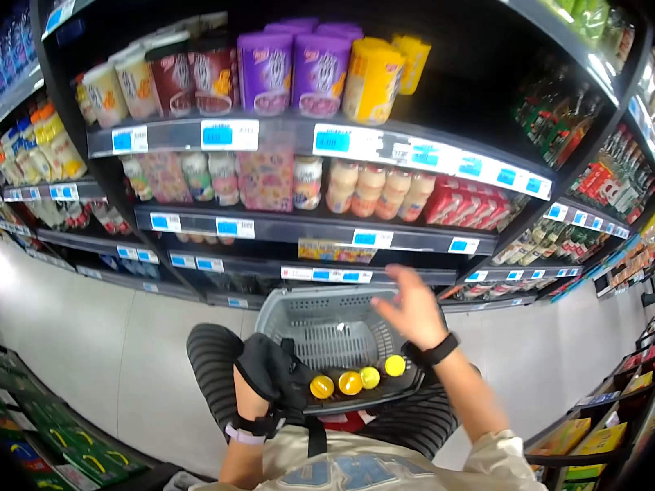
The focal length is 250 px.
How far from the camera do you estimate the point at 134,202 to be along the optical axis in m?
0.438

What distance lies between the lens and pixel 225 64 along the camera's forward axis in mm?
216

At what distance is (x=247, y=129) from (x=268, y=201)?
0.187 metres

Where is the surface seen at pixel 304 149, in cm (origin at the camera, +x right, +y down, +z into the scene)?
(-3.4, -14.0, 34.9)

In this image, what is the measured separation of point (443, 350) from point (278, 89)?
1.302ft

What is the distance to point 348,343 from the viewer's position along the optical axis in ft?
3.155

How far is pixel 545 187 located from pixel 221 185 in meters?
0.607

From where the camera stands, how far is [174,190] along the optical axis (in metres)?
0.430

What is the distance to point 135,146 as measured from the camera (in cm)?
26.8

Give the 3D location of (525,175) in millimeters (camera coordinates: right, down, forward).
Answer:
(332, -111, 312)

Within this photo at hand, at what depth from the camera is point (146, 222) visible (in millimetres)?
449

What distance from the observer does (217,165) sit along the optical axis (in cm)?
38.1

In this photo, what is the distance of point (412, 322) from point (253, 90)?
365mm

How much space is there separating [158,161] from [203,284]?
0.607 metres

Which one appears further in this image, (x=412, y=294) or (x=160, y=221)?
(x=160, y=221)

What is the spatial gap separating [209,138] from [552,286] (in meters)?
1.697

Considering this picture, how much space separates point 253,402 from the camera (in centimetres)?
29.1

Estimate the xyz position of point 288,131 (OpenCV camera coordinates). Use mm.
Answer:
(-52, -153, 310)

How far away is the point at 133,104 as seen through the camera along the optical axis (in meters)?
0.235
